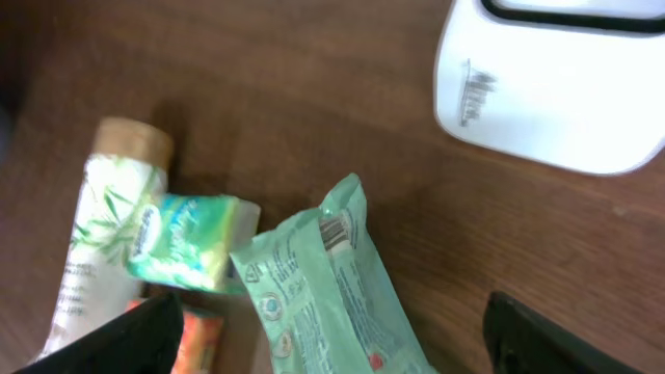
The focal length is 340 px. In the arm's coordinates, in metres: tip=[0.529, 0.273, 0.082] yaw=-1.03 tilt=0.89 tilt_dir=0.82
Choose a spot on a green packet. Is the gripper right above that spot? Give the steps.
Green packet: pixel (310, 268)
Going straight down, the gripper lands at: (361, 316)
Error right in the picture ~ -0.021 m
Error up in the picture ~ 0.020 m
Picture right, in the arm's axes = (cos(yaw), sin(yaw)) = (cos(-1.03), sin(-1.03)) = (0.515, -0.857)
Picture up, in the arm's axes = (-sin(yaw), cos(yaw)) = (0.857, 0.515)
Move = error right * picture right + error up * picture up = -0.021 * (0.515, -0.857) + 0.020 * (0.857, 0.515) = (0.006, 0.028) m
New position = tip + move = (0.529, 0.273) + (0.006, 0.028) = (0.535, 0.301) m
Distance to move = sqrt(0.006**2 + 0.028**2) = 0.029 m
Lined up (within 0.02 m)? 0.029 >= 0.02, so no
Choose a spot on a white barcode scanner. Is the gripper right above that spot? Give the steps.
White barcode scanner: pixel (551, 65)
Going straight down, the gripper lands at: (361, 316)
Error right in the picture ~ 0.080 m
Error up in the picture ~ 0.087 m
Picture right, in the arm's axes = (cos(yaw), sin(yaw)) = (cos(-1.03), sin(-1.03)) = (0.515, -0.857)
Picture up, in the arm's axes = (-sin(yaw), cos(yaw)) = (0.857, 0.515)
Move = error right * picture right + error up * picture up = 0.080 * (0.515, -0.857) + 0.087 * (0.857, 0.515) = (0.116, -0.024) m
New position = tip + move = (0.529, 0.273) + (0.116, -0.024) = (0.645, 0.249) m
Distance to move = sqrt(0.116**2 + (-0.024)**2) = 0.118 m
Lined up (within 0.02 m)? 0.118 >= 0.02, so no
